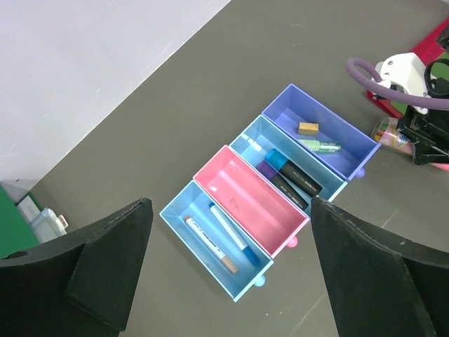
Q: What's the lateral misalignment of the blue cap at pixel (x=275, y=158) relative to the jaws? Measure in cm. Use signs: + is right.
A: 7.7
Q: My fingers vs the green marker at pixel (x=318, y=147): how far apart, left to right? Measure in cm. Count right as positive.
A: 15.0
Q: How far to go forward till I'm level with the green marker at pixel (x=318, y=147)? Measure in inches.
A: 9.7
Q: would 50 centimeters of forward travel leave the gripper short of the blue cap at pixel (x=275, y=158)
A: no
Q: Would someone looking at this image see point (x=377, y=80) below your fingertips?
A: no
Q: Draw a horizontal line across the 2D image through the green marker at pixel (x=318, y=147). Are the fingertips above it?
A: no
